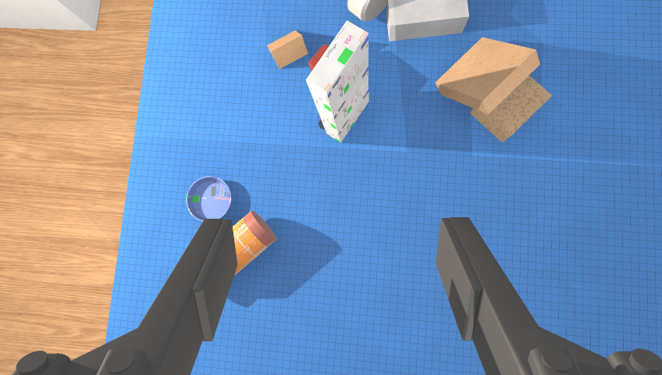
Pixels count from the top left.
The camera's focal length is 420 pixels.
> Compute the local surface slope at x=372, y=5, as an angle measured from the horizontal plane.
90 degrees
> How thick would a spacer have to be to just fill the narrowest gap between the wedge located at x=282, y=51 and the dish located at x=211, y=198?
19 centimeters
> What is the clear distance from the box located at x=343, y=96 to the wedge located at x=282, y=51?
10 centimeters
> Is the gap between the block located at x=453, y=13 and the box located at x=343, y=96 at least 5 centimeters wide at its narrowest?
yes
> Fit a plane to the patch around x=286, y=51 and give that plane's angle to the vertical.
0 degrees
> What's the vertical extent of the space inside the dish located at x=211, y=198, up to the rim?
1 centimeter
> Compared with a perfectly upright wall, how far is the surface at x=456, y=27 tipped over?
0 degrees
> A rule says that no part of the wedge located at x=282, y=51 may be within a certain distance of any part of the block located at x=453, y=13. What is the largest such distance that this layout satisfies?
13 centimeters
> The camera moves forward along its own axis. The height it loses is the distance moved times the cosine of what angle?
9 degrees
